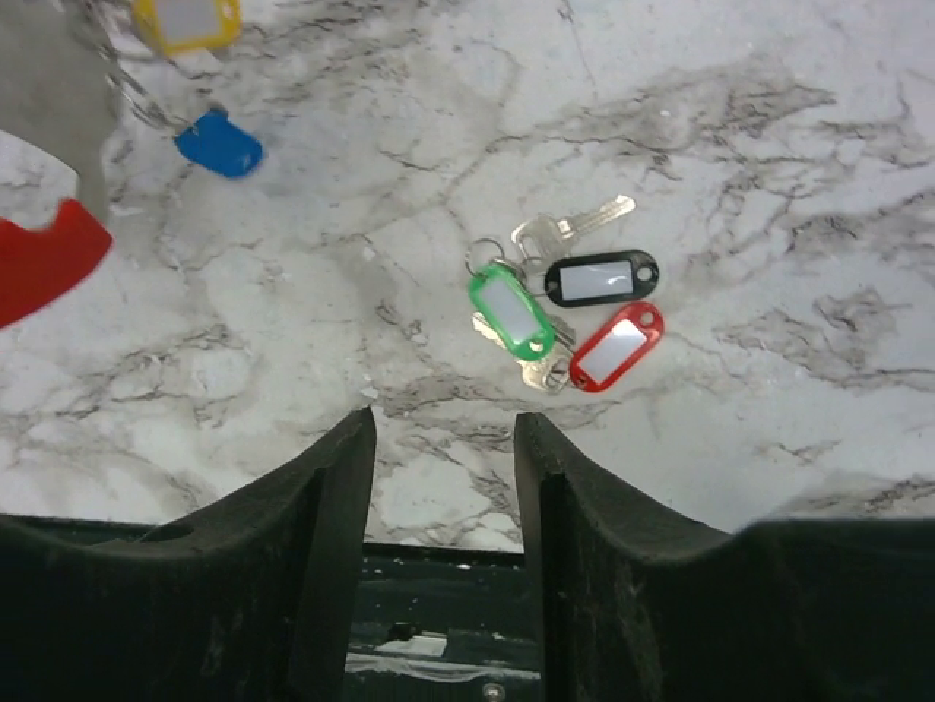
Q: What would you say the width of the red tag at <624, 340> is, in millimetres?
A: Maybe 21 mm.
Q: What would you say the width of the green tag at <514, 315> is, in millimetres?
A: Maybe 22 mm.
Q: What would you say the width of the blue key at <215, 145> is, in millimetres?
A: Maybe 34 mm.
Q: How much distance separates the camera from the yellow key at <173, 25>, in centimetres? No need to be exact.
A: 26 cm, roughly.
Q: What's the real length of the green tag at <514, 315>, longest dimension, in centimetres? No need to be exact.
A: around 5 cm
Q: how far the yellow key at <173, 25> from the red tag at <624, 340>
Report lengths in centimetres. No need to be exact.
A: approx 25 cm
